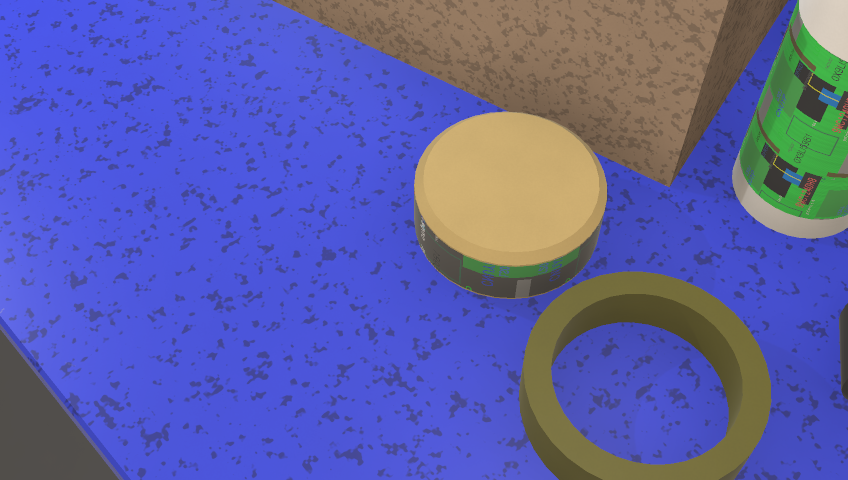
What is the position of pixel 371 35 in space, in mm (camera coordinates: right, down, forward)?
(-27, -106, 556)

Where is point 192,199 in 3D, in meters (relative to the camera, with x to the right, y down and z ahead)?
(-0.109, -0.019, 0.507)

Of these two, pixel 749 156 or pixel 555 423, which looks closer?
pixel 555 423

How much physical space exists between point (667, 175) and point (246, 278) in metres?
0.202

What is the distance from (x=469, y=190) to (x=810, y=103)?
0.473 ft

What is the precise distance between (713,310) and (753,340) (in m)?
0.020

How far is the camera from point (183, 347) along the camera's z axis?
46.3cm

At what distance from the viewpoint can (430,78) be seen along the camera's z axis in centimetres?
55.1

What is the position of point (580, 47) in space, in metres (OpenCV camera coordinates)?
(0.069, -0.085, 0.478)

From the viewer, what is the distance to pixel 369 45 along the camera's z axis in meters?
0.564

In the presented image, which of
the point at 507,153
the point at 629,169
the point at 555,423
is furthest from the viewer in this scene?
the point at 629,169

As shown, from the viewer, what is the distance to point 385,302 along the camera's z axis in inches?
18.73

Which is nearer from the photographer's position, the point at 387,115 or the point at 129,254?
the point at 129,254

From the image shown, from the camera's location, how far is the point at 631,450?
43.7cm

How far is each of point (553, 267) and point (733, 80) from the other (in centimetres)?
15.7

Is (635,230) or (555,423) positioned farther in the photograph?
(635,230)

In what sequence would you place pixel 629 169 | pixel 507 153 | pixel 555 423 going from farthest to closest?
pixel 629 169 > pixel 507 153 > pixel 555 423

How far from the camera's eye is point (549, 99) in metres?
0.515

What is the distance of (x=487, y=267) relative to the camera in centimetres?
45.4

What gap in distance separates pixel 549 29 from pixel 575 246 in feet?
0.329

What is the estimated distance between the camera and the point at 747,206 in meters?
0.503

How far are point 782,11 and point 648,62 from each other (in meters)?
0.160

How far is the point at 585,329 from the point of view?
18.31 inches
